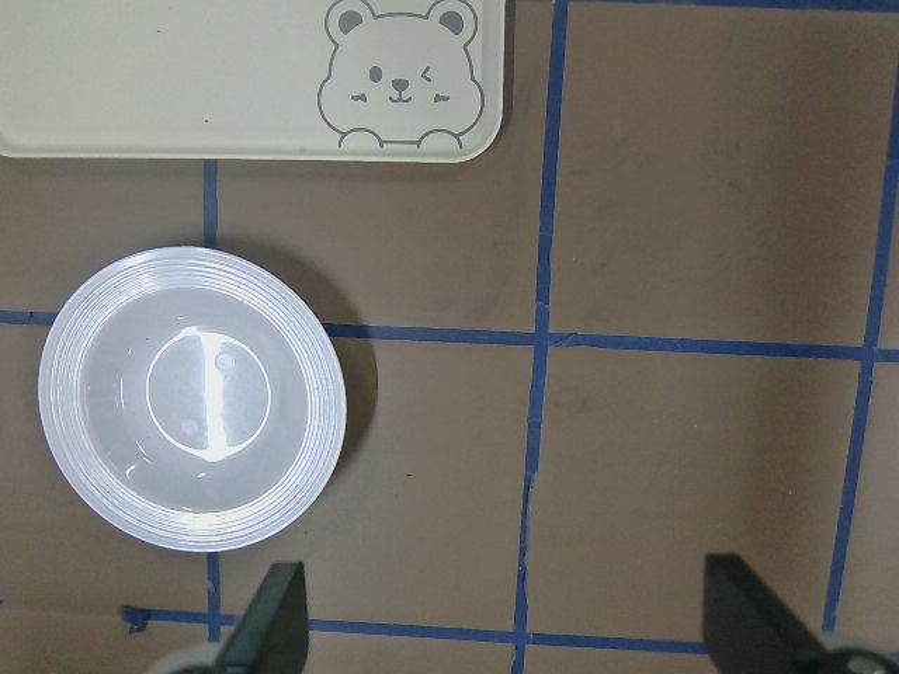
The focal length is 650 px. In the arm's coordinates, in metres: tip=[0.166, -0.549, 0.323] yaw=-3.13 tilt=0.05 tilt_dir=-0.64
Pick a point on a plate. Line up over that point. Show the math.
Plate: pixel (191, 393)
Where the gripper would land: (486, 377)
Gap right in the picture ≈ -0.222 m
Gap up in the picture ≈ -0.006 m
Picture right, in the arm's axes = (cos(yaw), sin(yaw)) = (cos(-3.13), sin(-3.13)) = (-1.000, -0.012)
Picture up, in the arm's axes = (-sin(yaw), cos(yaw)) = (0.012, -1.000)
Move = gap right × picture right + gap up × picture up = -0.222 × (-1.000, -0.012) + (-0.006) × (0.012, -1.000) = (0.222, 0.009) m
Goal = tip + move = (0.166, -0.549) + (0.222, 0.009) = (0.388, -0.540) m
Distance to move = √(0.222² + 0.009²) = 0.222 m
Lined up before the move (within 0.02 m)? 0.222 ≥ 0.02, so no
